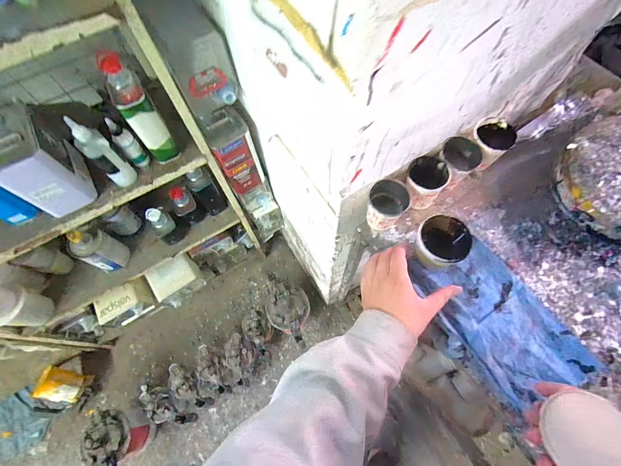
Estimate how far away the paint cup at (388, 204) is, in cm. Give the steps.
Edge pixels: (386, 178), (386, 230)
Physical span ~ 9.0 cm
Span in pixels = 230 - 178 = 52 px
Focal length ~ 310 px
Depth = focal length * physical span / span in pixels = 310 * 9.0 / 52 = 53.7 cm
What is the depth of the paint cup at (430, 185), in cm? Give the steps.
Edge pixels: (425, 155), (425, 208)
Physical span ~ 9.5 cm
Span in pixels = 208 - 155 = 53 px
Depth = focal length * physical span / span in pixels = 310 * 9.5 / 53 = 55.6 cm
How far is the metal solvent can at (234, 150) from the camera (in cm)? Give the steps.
Edge pixels: (216, 111), (255, 190)
Physical span ~ 23.8 cm
Span in pixels = sqrt((255 - 216)**2 + (190 - 111)**2) = 88 px
Depth = focal length * physical span / span in pixels = 310 * 23.8 / 88 = 83.8 cm
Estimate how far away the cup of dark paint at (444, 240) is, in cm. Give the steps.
Edge pixels: (416, 241), (473, 241)
Physical span ~ 9.0 cm
Span in pixels = 473 - 416 = 57 px
Depth = focal length * physical span / span in pixels = 310 * 9.0 / 57 = 48.9 cm
